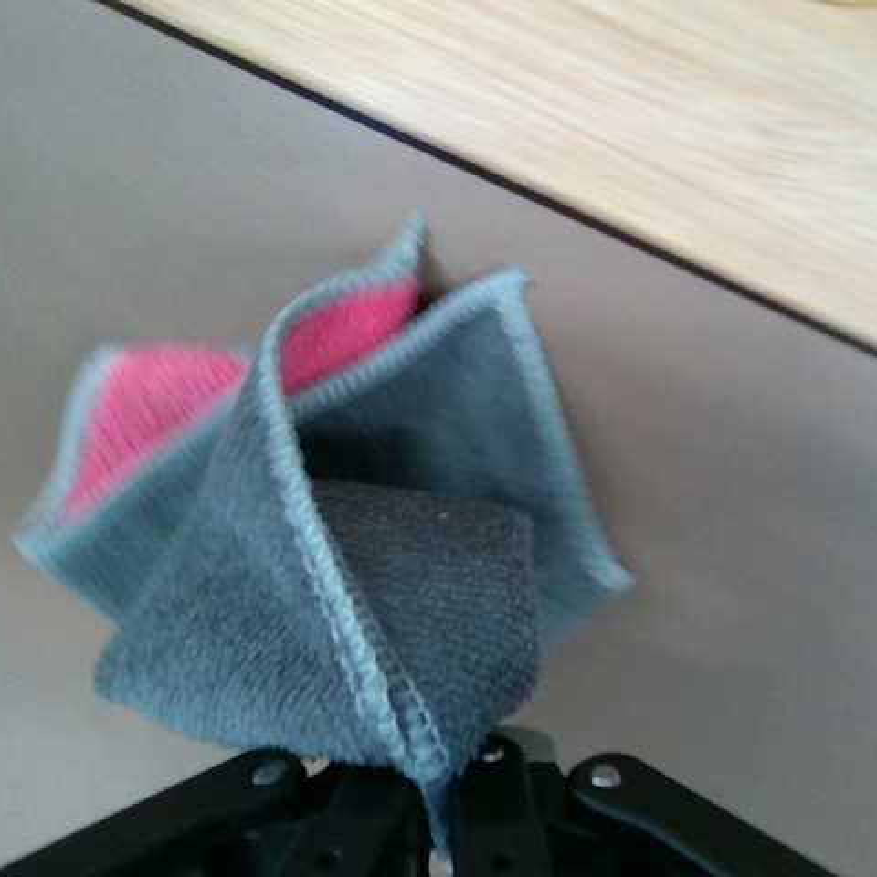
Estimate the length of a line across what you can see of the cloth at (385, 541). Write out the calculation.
Actual size ≈ 11.0 cm
Edges: (98, 662), (574, 462)
Apparent size = sqrt((574 - 98)^2 + (662 - 462)^2) = 516 px
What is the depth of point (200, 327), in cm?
17.9
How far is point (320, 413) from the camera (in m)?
0.17
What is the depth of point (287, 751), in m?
0.11
